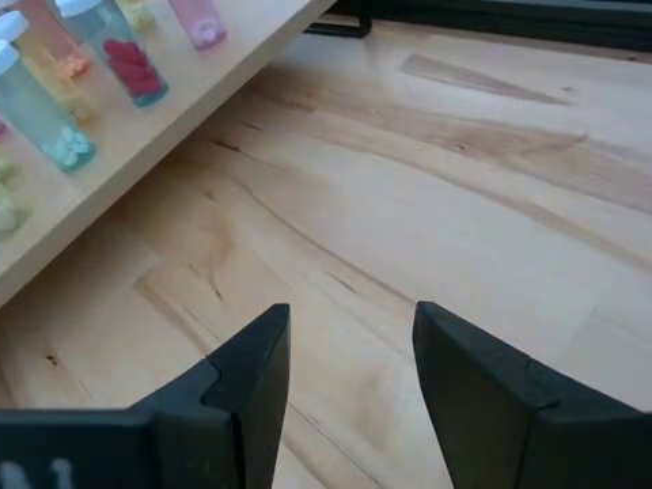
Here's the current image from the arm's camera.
What depth would a depth sensor at the camera report for pixel <644, 120>, in cm? Tell me briefly.
The camera sees pixel <644, 120> at a depth of 19.9 cm.
Estimate depth: pixel <580, 348>. (Unit: cm) Tell me briefly.
The camera sees pixel <580, 348> at a depth of 14.9 cm.
Pixel <128, 212>: more than 40 cm from the lens or not? Write 1 for yes and 0 for no.
0
